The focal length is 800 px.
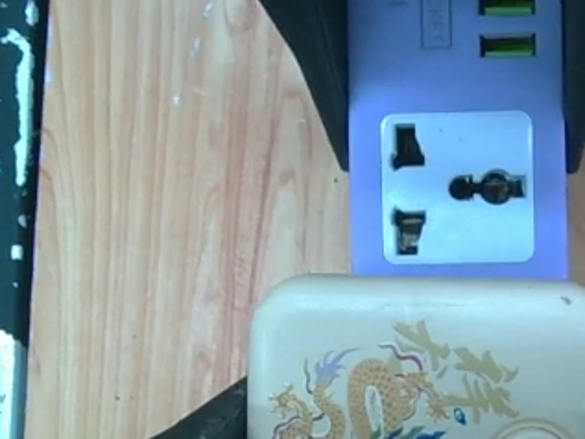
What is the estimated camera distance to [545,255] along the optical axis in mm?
167

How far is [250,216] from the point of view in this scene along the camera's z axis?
24.6 centimetres

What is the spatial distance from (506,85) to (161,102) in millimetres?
114

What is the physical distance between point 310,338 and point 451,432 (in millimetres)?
25

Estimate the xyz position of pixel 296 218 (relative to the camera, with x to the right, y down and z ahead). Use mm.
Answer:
(2, 0, 243)

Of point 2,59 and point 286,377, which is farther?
point 2,59

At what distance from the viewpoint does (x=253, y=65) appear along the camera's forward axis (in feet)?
0.805

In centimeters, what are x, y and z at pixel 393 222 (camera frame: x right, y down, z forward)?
(2.3, 0.1, 17.6)

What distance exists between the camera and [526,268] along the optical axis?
0.168 metres

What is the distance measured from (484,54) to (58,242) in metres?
0.145

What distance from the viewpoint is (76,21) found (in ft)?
0.842

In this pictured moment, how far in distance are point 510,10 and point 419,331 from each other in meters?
0.096

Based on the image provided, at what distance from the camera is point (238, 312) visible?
0.248m

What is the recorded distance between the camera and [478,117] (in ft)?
0.573

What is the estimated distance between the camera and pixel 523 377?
11.1 centimetres

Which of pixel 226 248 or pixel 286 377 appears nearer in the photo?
pixel 286 377

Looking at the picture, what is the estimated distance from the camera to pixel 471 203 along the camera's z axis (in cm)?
17.2

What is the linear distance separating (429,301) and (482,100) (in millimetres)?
74

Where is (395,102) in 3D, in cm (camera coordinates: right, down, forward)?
(2.3, -2.6, 18.0)

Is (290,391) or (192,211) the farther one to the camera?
(192,211)

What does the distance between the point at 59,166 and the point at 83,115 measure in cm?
1.7
